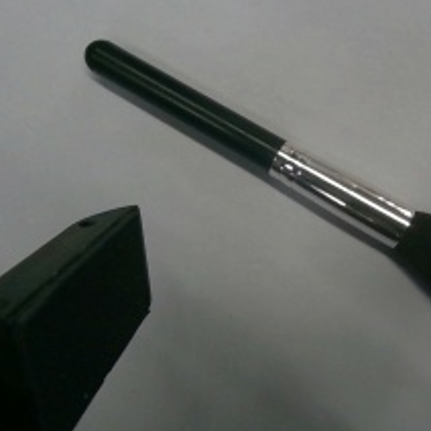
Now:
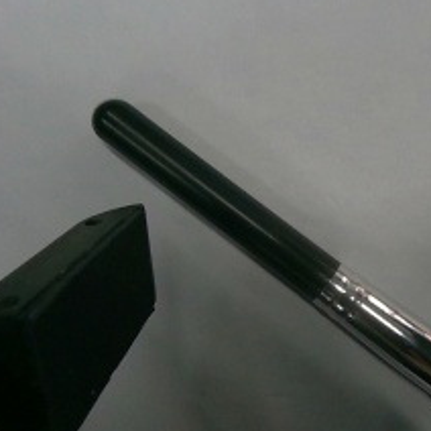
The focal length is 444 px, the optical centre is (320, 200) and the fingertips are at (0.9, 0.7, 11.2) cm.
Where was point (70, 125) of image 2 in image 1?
[67, 69]
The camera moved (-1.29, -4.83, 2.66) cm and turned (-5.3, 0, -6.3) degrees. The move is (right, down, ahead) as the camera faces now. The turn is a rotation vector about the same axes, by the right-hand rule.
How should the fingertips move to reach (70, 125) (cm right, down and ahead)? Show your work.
Match in image 1: (67, 69)
Lens distortion: small
Corrected for the turn = (67, 69) rotated by (5.3, 0, 6.3) degrees = (77, -5)
Disparity in y = -5 - 125 = -130 px
Pixels from centre = -5 - 200 = -205 px
Depth = (focal length * move down - pixels from centre * move ahead) / disparity = (444 * (-4.83) - (-205) * 2.66) / (-130) = (-2144.52 - (-545.3)) / (-130) = -1599.22 / (-130) = 12.3 cm
Right of the camera = (x - centre x) * depth / focal length = (70 - 320) * 12.3 / 444 = -6.9 cm
Down from the camera = (y - centre y) * depth / focal length = (125 - 200) * 12.3 / 444 = -2.1 cm
Offset = (right, down, depth) - fingertips = (-6.9, -2.1, 12.3) - (0.9, 0.7, 11.2) = (-7.8, -2.8, 1.1) cm
Is that point where the fingertips would close? no
